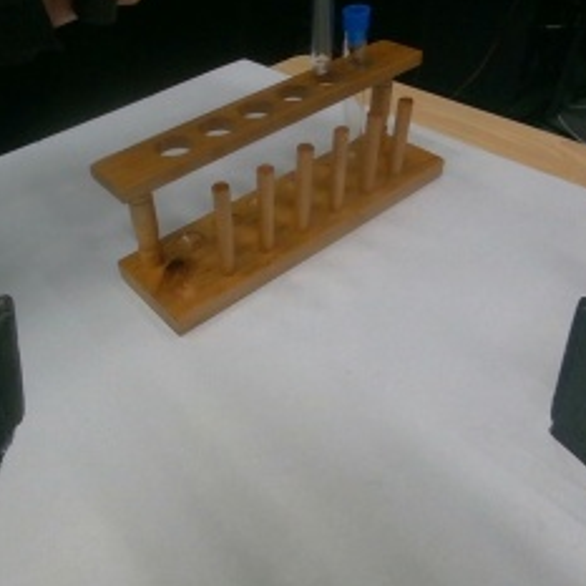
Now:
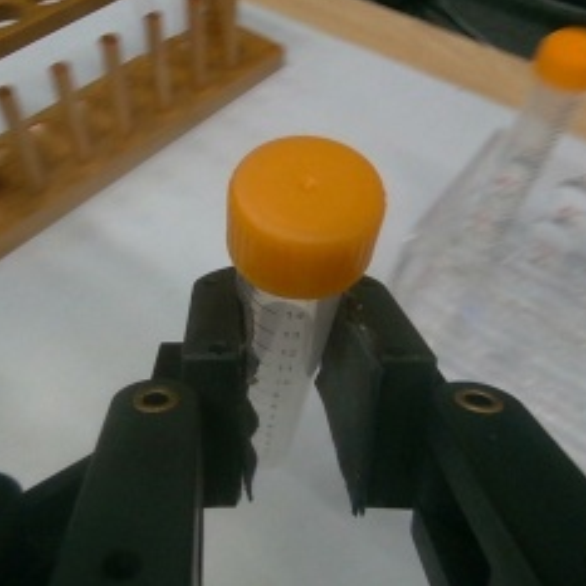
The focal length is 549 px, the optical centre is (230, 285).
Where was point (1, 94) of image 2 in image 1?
[218, 189]
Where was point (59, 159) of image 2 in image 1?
[243, 247]
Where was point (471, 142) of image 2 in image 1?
out of view
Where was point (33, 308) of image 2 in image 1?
[221, 376]
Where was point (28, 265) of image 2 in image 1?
[215, 337]
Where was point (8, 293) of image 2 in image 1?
[198, 360]
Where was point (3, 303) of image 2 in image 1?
[194, 369]
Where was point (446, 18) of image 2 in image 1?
[566, 137]
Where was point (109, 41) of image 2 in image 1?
[305, 149]
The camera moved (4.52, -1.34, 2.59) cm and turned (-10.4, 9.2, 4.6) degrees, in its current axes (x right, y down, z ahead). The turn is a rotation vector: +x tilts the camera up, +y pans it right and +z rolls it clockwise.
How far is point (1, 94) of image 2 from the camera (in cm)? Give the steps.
Match in image 1: (218, 189)
Lens distortion: small
With the camera's turn undone = (218, 189) rotated by (10.4, -9.2, -4.6) degrees = (113, 84)
Parallax in x = 113 - 1 = 112 px
Pixels from centre = 113 - 230 = -117 px
Depth = (focal length * move right - pixels from centre * move ahead) / parallax = (549 * 4.52 - (-117) * 2.59) / 112 = (2481.48 - (-303.03)) / 112 = 2784.51 / 112 = 24.9 cm
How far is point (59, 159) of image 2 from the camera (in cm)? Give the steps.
Match in image 1: (243, 247)
Lens distortion: small
With the camera's turn undone = (243, 247) rotated by (10.4, -9.2, -4.6) degrees = (146, 146)
Parallax in x = 146 - 59 = 87 px
Pixels from centre = 146 - 230 = -84 px
Depth = (focal length * move right - pixels from centre * move ahead) / parallax = (549 * 4.52 - (-84) * 2.59) / 87 = (2481.48 - (-217.56)) / 87 = 2699.04 / 87 = 31.0 cm
